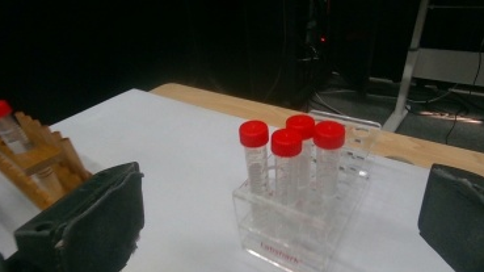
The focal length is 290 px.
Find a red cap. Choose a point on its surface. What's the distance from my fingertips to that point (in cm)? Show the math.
Where the fingertips would meet: pixel (273, 173), depth ≈ 11.2 cm
Red cap: pixel (329, 132), depth ≈ 18.9 cm
Forward = object depth − fingertip depth = 18.9 − 11.2 = 7.7 cm
Right of the fingertips ≈ 4.3 cm
Down from the fingertips ≈ -2.3 cm
Total distance = √(forward² + right² + down²) = √(7.7² + 4.3² + (-2.3)²) = 9.1 cm
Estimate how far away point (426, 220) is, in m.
0.085
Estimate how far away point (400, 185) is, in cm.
32.0
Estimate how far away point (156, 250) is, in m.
0.278
